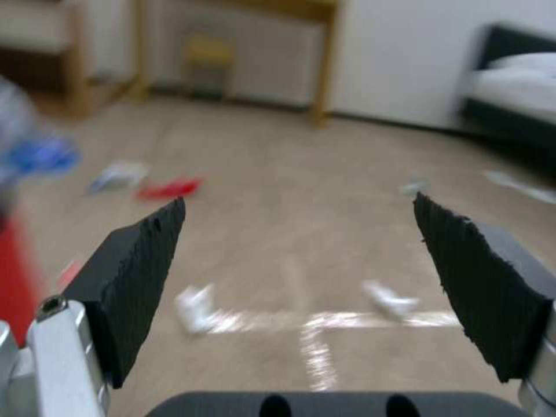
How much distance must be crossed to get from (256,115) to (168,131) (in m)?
0.771

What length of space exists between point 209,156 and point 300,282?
798 mm

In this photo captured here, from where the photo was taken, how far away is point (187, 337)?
619 mm

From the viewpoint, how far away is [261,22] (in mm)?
2301

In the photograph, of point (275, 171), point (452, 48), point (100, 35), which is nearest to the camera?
point (275, 171)

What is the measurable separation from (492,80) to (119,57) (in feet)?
10.729

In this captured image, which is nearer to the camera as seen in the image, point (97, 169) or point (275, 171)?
point (97, 169)

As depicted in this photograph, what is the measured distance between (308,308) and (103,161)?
97.4 cm

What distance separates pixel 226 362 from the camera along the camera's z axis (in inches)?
23.33

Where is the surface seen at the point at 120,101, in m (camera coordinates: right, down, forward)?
(-1.035, -0.522, 1.834)

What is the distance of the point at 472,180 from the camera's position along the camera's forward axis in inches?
72.83

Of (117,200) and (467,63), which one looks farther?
(467,63)

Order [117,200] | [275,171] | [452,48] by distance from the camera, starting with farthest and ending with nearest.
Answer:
[452,48]
[275,171]
[117,200]

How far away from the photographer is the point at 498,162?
232.0 centimetres

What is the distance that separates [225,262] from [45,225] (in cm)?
53.0

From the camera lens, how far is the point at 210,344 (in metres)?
0.616

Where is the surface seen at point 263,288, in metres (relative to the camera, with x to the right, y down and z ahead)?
(-0.042, 0.168, 0.780)

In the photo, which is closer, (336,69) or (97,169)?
(97,169)

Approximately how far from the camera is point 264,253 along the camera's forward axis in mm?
899

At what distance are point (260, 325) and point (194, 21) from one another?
2.121 m

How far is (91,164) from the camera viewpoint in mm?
1134

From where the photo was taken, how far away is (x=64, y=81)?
5.182 ft

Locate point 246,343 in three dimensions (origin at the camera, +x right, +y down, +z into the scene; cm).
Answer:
(-7.3, 23.1, 63.5)
